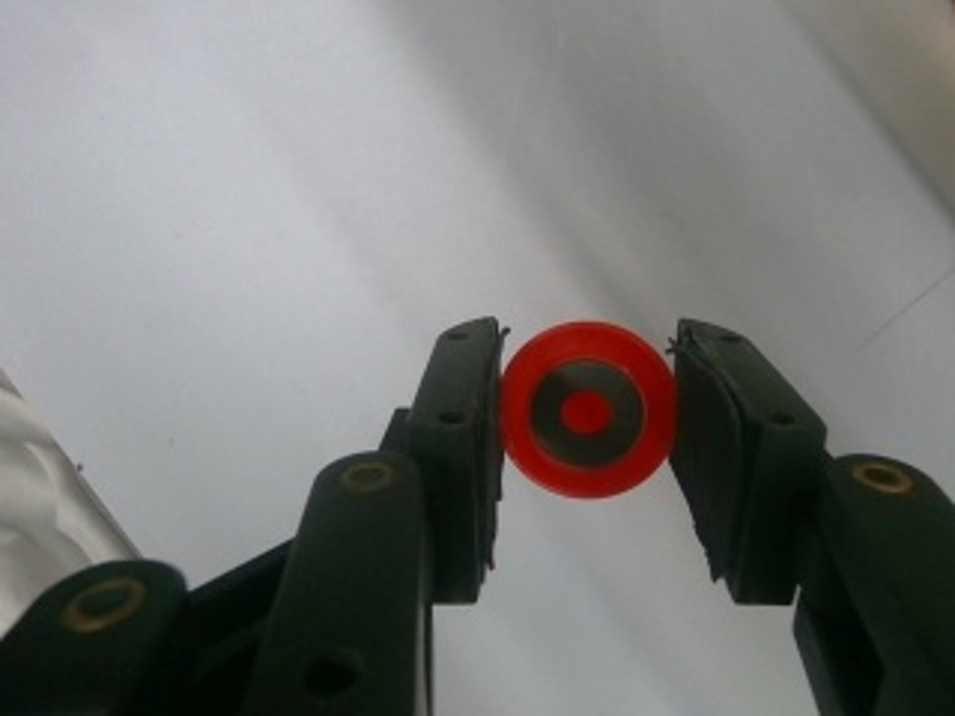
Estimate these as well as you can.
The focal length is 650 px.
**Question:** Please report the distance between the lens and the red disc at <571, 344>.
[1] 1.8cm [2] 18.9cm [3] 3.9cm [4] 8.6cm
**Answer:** 4

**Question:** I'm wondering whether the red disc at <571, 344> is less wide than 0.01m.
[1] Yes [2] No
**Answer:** 2

